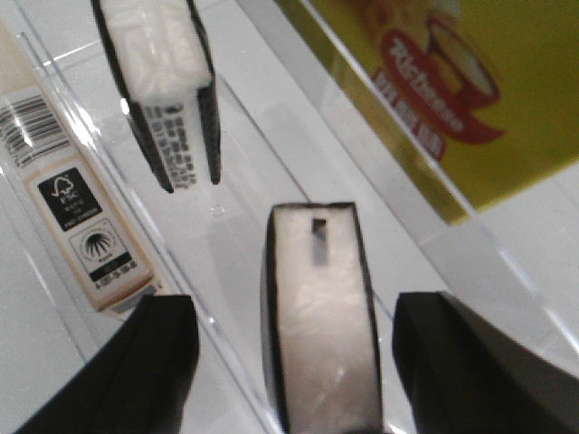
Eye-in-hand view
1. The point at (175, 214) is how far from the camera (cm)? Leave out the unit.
25.9
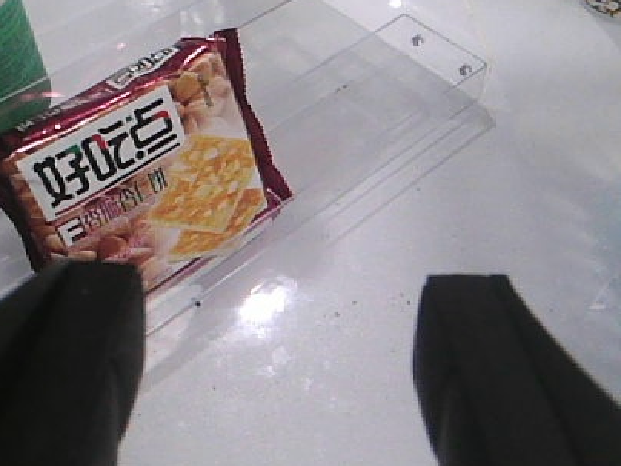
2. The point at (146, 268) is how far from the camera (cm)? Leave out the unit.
40.0
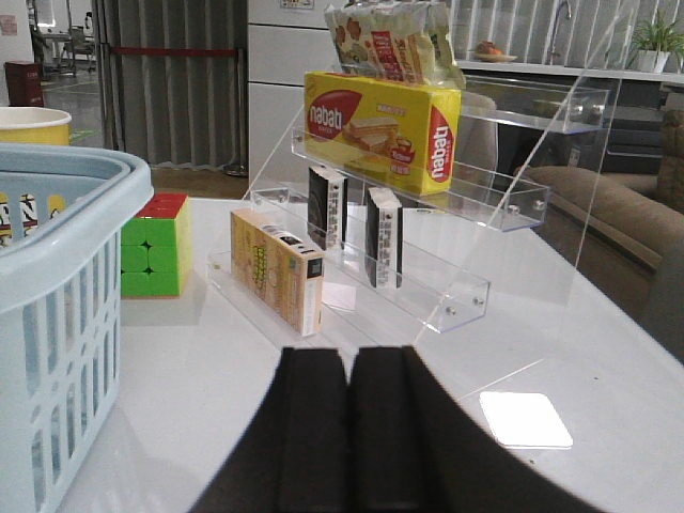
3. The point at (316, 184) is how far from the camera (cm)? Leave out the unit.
51.5
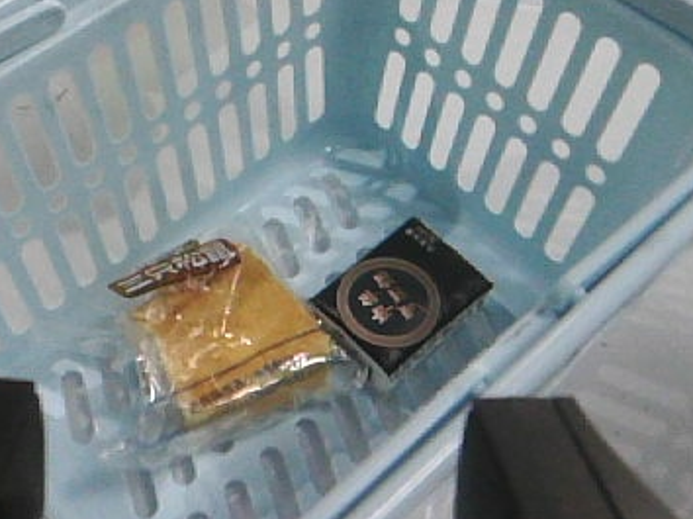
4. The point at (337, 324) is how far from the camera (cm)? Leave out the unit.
44.8
